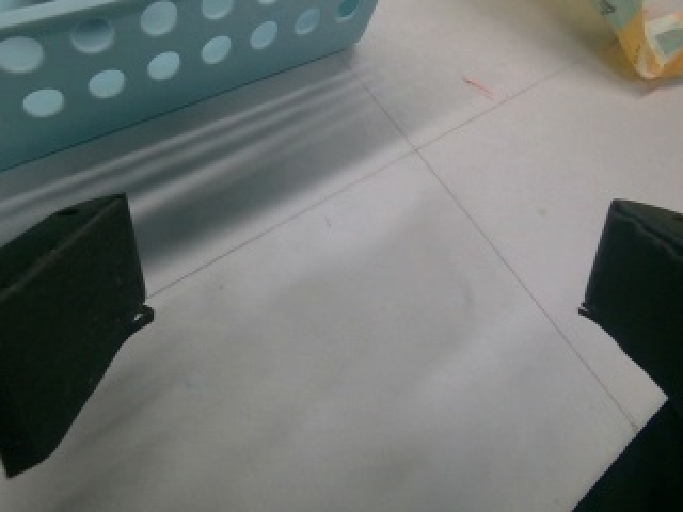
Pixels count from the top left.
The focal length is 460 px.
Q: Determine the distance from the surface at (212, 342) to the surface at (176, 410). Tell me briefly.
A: Roughly 1.8 centimeters in a straight line.
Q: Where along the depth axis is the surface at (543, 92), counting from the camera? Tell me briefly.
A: That's 18.3 centimeters.
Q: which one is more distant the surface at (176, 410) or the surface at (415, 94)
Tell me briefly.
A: The surface at (415, 94), I'd say.
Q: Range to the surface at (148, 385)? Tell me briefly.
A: Roughly 11.0 centimeters from the viewpoint.
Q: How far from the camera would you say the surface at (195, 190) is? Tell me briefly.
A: That's 13.2 centimeters.
